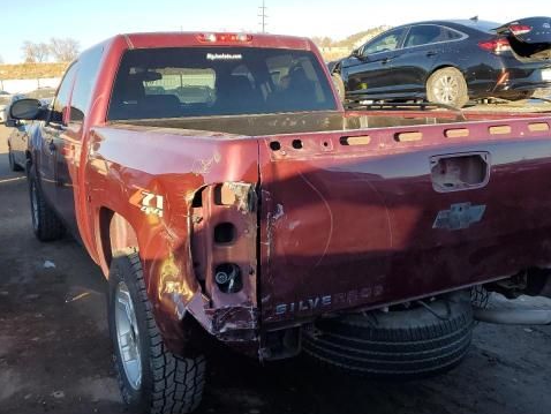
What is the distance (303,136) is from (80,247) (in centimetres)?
476

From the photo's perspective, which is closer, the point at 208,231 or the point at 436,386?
the point at 208,231

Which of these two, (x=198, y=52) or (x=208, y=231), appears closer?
(x=208, y=231)

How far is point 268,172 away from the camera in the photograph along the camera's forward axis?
79.4 inches

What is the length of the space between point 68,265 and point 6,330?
1499 millimetres

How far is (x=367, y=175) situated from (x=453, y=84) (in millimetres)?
7456

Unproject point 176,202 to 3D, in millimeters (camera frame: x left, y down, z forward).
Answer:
(388, -18, 2204)

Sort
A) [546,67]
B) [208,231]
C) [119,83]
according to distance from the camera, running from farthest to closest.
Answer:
[546,67] > [119,83] > [208,231]

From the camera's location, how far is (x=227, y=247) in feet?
6.76

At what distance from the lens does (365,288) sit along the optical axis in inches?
92.9

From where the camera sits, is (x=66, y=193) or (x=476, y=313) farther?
(x=66, y=193)

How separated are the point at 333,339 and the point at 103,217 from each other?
5.56 feet

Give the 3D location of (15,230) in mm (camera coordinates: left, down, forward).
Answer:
(3276, 291, 7012)

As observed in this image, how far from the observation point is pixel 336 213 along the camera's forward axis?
7.17 ft

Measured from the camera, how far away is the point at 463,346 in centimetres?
264

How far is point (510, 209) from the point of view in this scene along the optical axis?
2.63m

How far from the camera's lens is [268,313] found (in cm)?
214

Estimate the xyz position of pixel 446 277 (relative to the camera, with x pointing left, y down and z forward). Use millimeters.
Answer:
(-766, 314, 2562)

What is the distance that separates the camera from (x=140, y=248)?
2618 mm

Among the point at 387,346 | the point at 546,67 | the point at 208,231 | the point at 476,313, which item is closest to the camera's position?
the point at 208,231

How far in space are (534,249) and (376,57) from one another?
27.5 ft

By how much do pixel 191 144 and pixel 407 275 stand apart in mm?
1067

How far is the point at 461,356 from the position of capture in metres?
2.63
